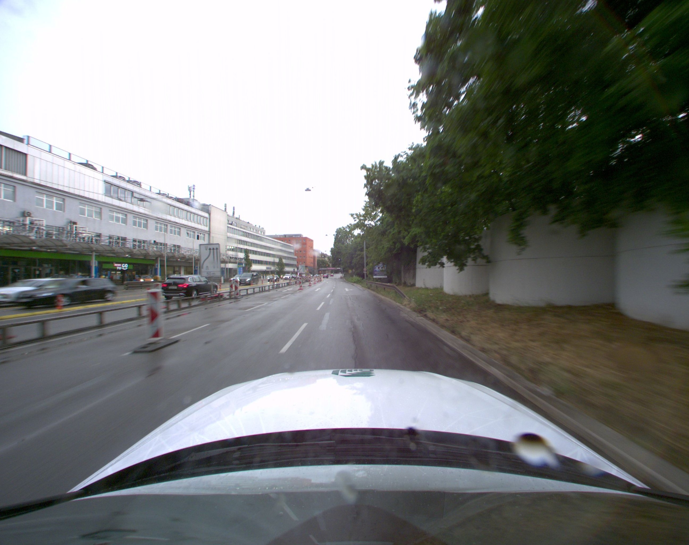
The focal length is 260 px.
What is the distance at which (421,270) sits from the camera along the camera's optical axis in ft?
58.1

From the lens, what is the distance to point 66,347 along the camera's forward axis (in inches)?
228

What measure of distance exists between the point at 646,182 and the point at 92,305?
20185mm

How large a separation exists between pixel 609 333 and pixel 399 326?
4.26m

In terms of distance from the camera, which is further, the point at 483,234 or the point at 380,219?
the point at 380,219

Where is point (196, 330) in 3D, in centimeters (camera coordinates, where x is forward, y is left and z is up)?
(707, 419, -162)

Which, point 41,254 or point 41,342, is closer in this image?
point 41,342

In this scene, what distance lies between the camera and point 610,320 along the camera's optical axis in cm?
502

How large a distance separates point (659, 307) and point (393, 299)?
404 inches

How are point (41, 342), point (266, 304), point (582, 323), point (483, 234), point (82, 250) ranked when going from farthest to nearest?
point (82, 250)
point (266, 304)
point (483, 234)
point (41, 342)
point (582, 323)

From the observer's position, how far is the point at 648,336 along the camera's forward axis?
157 inches

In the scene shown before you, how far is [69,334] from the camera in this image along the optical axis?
23.0 ft

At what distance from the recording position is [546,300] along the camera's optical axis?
7.07 meters

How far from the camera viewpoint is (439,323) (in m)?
7.20

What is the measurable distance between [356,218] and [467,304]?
14351 mm

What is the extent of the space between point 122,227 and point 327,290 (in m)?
41.3

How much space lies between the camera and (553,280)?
709 centimetres

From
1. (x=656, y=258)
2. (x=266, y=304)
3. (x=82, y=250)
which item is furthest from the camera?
(x=82, y=250)

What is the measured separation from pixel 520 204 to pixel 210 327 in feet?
28.2

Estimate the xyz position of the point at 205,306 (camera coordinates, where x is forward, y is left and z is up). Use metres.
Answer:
(12.72, 7.11, -1.72)

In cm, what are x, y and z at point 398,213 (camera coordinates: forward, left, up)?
(1002, -190, 221)

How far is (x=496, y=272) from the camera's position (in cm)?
893

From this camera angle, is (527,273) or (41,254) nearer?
(527,273)
